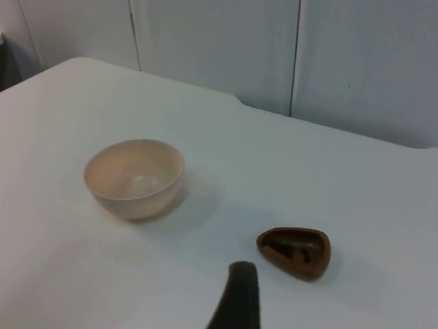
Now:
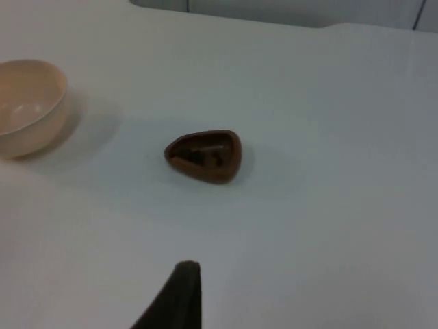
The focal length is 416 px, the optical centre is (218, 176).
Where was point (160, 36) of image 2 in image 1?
[266, 134]
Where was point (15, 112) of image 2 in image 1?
[135, 180]
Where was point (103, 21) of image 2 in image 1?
[218, 114]
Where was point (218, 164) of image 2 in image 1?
[306, 261]
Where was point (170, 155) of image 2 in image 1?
[262, 244]
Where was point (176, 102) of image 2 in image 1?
[272, 195]
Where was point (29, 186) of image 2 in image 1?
[135, 247]
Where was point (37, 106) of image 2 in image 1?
[153, 178]
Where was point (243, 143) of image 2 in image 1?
[332, 246]
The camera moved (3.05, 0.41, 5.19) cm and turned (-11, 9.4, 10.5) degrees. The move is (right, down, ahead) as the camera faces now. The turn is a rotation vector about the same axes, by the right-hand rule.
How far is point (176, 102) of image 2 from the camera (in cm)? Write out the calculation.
Same point in image 1: (272, 195)
Lens distortion: small
Corrected for the turn = (272, 195) rotated by (11, -9.4, -10.5) degrees = (199, 111)
Parallax in x = 199 - 176 = 23 px
Pixels from centre = 199 - 218 = -19 px
Depth = (focal length · move right - pixels from centre · move ahead) / parallax = (416 · 3.05 - (-19) · 5.19) / 23 = (1268.8 - (-98.61)) / 23 = 1367.41 / 23 = 59.5 cm
